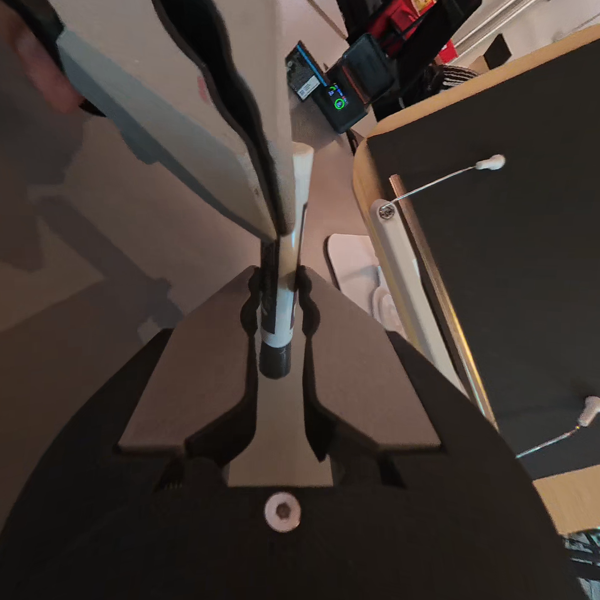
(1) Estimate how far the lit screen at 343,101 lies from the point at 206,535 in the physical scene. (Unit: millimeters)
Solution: About 494 millimeters
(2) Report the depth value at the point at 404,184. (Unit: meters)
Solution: About 0.251 meters
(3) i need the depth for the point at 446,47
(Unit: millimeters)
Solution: About 2407 millimeters
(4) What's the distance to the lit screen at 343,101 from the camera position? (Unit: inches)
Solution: About 16.8 inches
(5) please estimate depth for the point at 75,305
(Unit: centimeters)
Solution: About 14.5 centimeters
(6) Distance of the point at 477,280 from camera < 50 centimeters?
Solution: Yes
